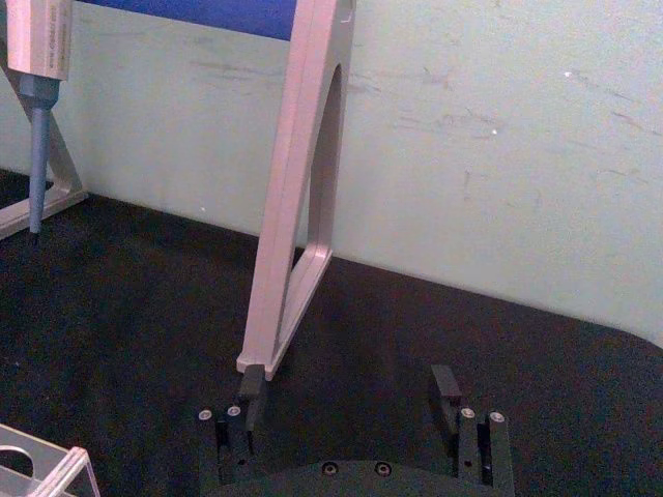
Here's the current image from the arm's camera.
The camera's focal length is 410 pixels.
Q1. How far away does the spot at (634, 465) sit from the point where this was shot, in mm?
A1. It's 264 millimetres away.

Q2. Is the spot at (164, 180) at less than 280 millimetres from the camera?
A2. no

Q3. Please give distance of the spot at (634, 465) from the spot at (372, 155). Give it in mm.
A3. Roughly 297 millimetres in a straight line.

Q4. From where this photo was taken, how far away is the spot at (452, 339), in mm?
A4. Looks like 340 millimetres.

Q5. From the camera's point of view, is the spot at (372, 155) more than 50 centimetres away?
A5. no

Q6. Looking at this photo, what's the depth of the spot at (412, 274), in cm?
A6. Depth: 41.9 centimetres.

